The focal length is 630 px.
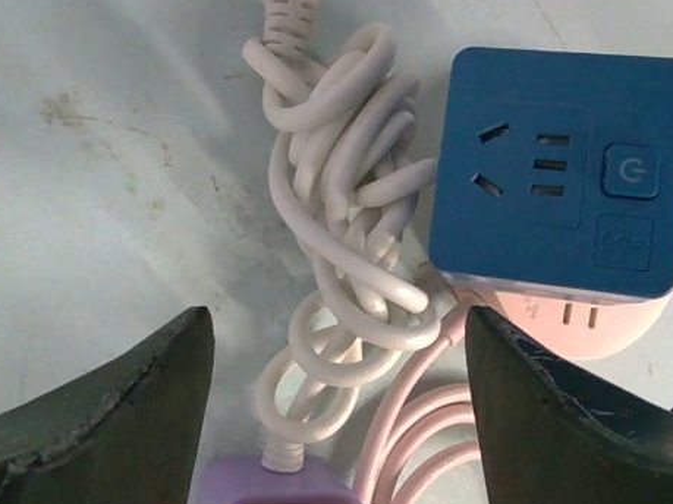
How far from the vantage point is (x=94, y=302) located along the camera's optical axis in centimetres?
20.2

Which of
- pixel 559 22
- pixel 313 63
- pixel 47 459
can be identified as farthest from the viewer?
pixel 559 22

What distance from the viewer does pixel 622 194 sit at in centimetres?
14.7

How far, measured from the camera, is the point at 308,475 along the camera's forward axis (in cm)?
21.2

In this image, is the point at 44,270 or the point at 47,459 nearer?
the point at 47,459

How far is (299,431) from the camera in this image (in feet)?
0.665

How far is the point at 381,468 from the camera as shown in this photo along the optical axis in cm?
23.3

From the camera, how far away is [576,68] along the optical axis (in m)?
0.155

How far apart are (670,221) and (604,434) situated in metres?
0.091

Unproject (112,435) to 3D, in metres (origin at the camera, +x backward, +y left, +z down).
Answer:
(-0.086, 0.030, 0.025)

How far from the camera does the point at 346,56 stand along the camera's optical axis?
0.194 m

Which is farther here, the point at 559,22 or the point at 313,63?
the point at 559,22

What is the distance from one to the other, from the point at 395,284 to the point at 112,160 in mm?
98

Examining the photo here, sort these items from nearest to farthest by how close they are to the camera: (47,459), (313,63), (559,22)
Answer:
(47,459), (313,63), (559,22)

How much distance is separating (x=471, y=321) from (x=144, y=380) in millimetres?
72

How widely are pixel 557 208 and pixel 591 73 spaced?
1.38 inches

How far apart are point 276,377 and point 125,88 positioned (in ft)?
0.352

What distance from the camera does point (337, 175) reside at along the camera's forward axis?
192mm

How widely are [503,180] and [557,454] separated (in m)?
0.085

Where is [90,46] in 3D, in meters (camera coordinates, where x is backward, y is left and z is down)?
(-0.198, 0.077, -0.065)

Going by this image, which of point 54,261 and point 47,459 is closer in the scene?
point 47,459

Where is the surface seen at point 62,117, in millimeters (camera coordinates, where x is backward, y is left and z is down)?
(-196, 85, -42)

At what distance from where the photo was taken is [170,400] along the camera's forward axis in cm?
11.3
